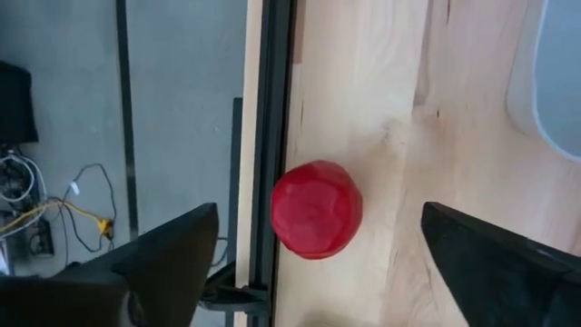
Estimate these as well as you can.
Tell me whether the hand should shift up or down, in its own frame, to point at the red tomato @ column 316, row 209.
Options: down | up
down

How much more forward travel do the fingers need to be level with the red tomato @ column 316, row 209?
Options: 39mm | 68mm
68mm

